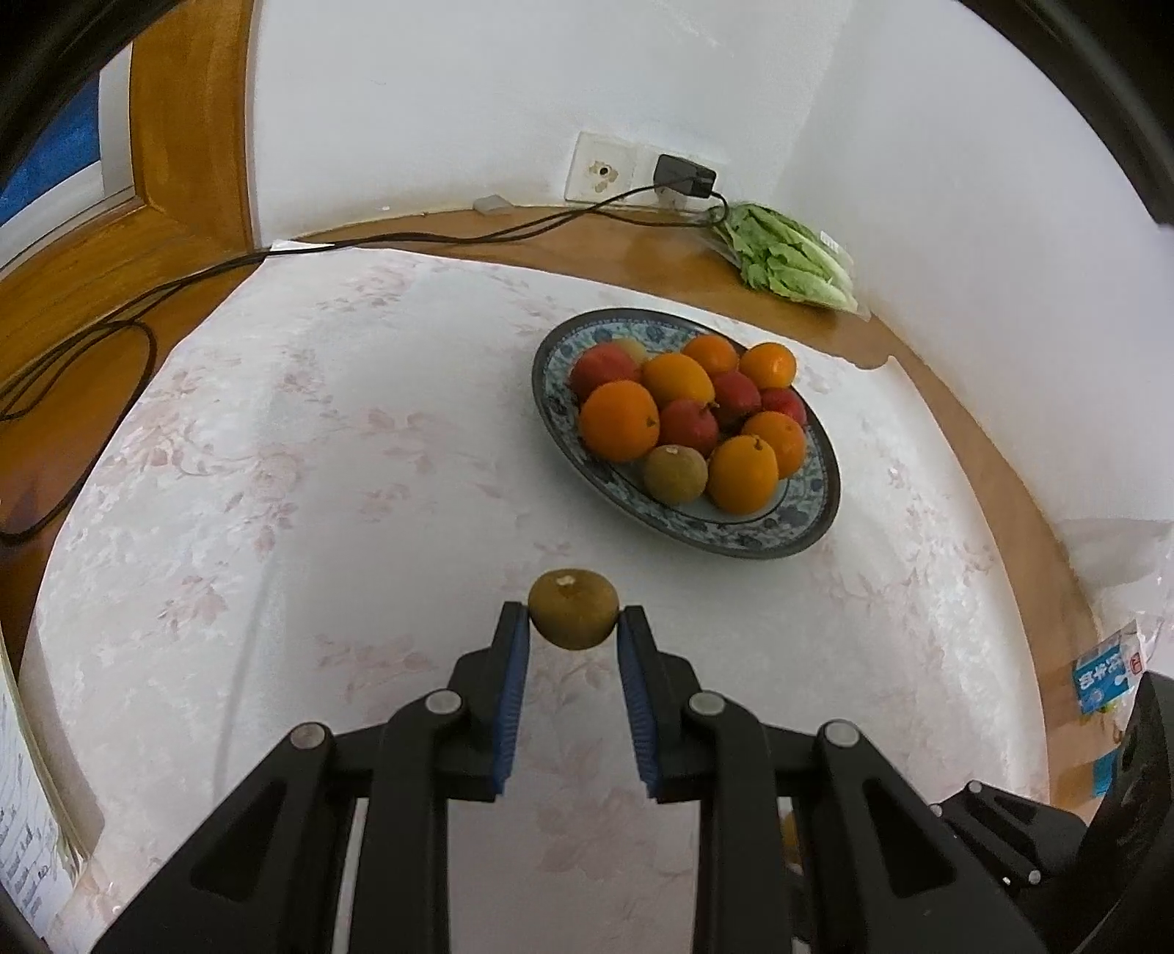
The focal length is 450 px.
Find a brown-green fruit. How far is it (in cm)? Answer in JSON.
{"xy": [572, 607], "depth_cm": 11.4}
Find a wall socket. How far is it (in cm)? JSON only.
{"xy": [609, 166], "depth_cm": 41.3}
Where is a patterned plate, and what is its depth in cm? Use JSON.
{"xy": [805, 505], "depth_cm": 20.9}
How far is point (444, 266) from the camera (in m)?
0.29
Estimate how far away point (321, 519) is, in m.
0.16
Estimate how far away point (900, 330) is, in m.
0.51
